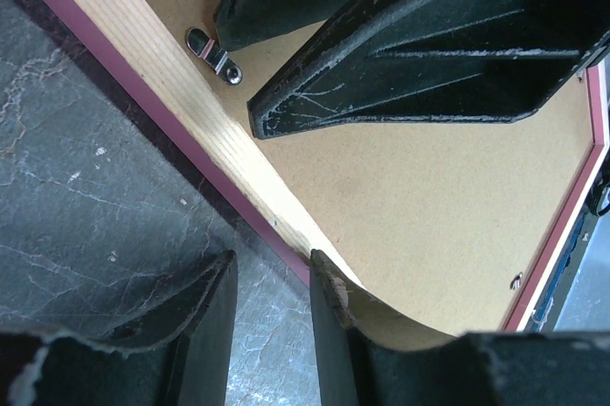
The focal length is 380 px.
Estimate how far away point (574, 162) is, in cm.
36.9
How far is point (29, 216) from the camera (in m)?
0.109
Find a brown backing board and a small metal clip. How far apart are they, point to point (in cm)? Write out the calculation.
Brown backing board: pixel (431, 198), depth ≈ 22.2 cm
Small metal clip: pixel (204, 47), depth ≈ 12.4 cm
Gap in the image plane ≈ 12.4 cm
Depth gap = 22.2 - 12.4 = 9.8 cm
Distance = √(gap in the image plane² + depth gap²) = √(12.4² + 9.8²) = 15.8 cm
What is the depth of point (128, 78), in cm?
11.2
